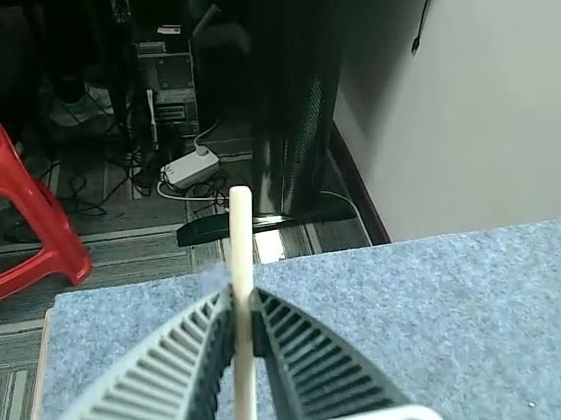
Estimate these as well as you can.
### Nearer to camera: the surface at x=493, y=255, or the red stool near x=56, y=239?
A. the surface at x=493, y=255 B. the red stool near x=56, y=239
A.

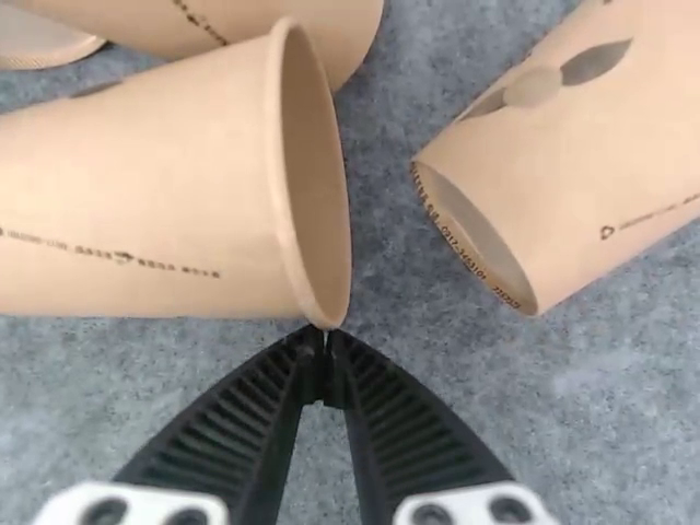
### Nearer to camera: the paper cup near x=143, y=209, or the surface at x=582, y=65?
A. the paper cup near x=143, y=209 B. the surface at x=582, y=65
A.

